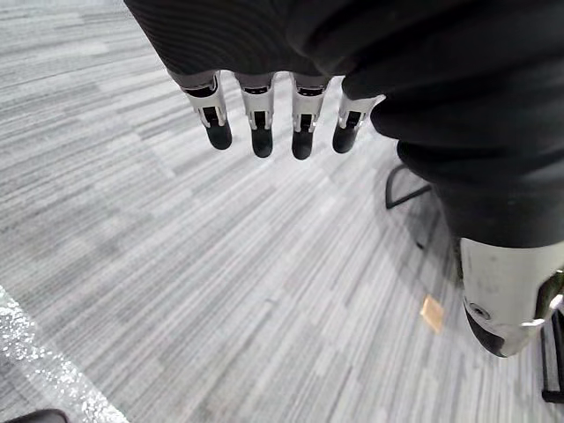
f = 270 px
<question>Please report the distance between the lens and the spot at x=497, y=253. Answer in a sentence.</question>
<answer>I'd say 81 millimeters.</answer>
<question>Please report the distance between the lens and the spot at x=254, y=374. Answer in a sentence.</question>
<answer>I'd say 528 millimeters.</answer>
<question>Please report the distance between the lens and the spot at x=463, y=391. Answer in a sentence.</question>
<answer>I'd say 859 millimeters.</answer>
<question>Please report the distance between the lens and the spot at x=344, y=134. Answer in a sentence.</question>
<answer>I'd say 160 millimeters.</answer>
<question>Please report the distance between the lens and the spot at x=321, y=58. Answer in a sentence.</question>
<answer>I'd say 64 millimeters.</answer>
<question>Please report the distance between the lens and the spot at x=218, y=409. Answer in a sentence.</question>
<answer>I'd say 474 millimeters.</answer>
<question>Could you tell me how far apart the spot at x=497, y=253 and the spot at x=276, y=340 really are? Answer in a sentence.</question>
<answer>It's about 565 millimeters.</answer>
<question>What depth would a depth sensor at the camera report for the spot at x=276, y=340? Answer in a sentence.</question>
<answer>I'd say 579 millimeters.</answer>
